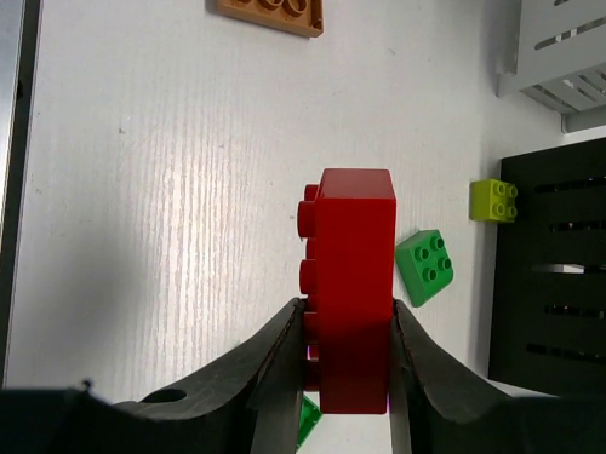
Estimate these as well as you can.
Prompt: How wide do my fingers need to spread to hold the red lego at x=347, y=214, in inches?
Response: 0.9 in

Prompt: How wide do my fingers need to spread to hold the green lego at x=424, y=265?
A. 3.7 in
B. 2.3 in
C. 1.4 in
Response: C

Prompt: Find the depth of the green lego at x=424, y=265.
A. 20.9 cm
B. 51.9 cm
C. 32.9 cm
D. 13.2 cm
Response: C

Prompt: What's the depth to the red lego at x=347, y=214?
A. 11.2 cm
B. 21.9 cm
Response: A

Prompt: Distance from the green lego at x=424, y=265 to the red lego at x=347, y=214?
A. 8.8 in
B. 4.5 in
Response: A

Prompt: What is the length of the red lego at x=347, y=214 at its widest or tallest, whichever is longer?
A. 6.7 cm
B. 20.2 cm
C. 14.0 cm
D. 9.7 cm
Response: A

